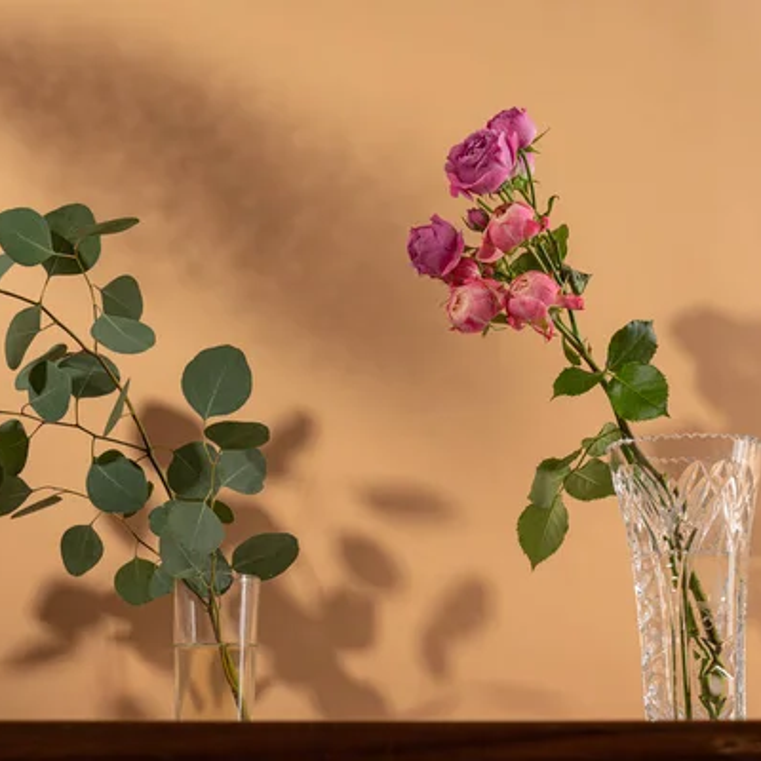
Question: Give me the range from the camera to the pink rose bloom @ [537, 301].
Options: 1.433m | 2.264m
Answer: 1.433m

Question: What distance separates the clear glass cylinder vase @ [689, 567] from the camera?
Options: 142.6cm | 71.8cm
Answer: 142.6cm

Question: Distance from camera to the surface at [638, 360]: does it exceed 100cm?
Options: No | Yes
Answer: Yes

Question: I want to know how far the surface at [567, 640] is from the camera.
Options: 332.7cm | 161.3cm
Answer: 161.3cm

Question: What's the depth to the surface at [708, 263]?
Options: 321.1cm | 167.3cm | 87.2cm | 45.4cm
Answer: 167.3cm

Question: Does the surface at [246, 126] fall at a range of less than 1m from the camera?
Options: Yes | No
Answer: No

